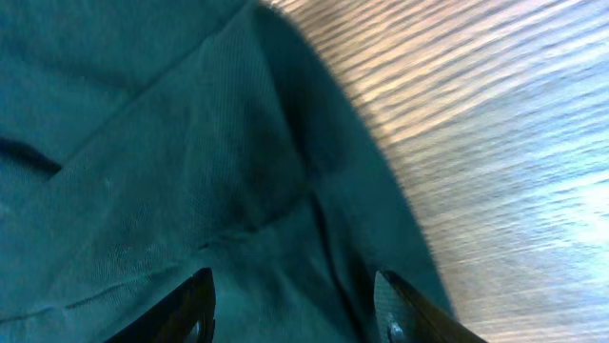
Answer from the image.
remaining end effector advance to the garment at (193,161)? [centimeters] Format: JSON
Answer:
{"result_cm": 4.0}
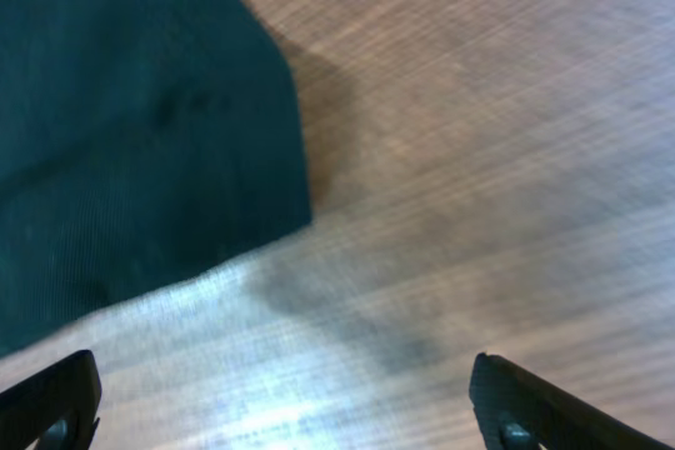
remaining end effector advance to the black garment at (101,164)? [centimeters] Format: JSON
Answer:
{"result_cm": 5.7}
